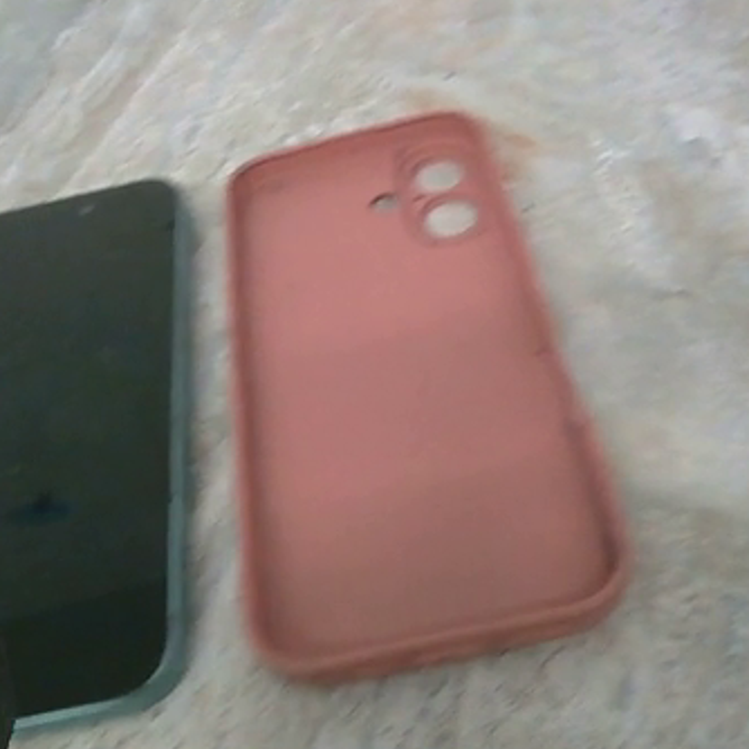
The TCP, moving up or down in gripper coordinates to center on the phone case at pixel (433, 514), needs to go 4 cm down.
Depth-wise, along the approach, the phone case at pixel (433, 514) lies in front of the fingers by 8 cm.
